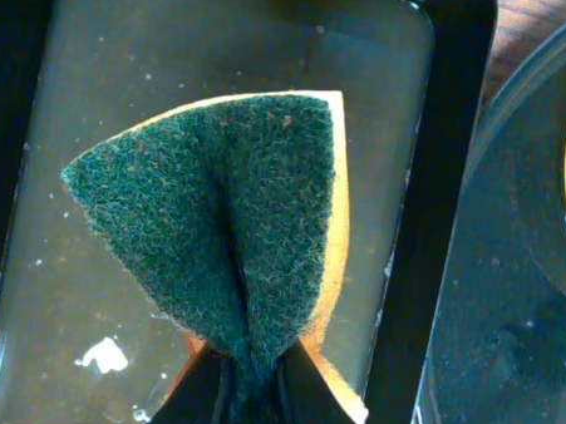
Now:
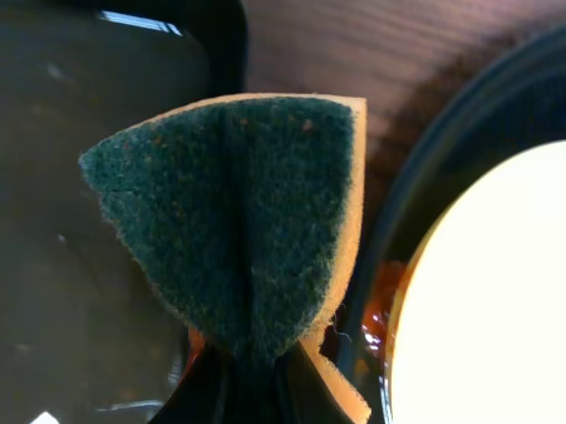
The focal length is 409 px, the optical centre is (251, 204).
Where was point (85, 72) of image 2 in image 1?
[333, 32]
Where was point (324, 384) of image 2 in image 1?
on the gripper
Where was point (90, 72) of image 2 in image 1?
[337, 32]
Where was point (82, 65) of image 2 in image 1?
[330, 27]
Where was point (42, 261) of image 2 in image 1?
hidden
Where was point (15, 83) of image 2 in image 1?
[283, 38]
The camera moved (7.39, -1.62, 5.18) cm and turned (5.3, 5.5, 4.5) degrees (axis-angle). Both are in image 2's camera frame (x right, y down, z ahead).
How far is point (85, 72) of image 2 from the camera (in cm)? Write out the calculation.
In image 1: (333, 32)
Lens distortion: small
Without the rotation = (333, 32) rotated by (-5.3, -5.5, -4.5) degrees = (279, 73)
Disparity in x = 279 - 85 = 194 px
Pixels from centre = 279 - 251 = 28 px
Depth = (focal length · move right - pixels from centre · move ahead) / disparity = (409 · 7.39 - 28 · 5.18) / 194 = (3022.51 - 145.04) / 194 = 2877.47 / 194 = 14.8 cm
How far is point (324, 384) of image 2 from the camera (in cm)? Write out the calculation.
In image 1: it moves with the camera, so can't triangulate
Depth by eye ≈ 6.7 cm
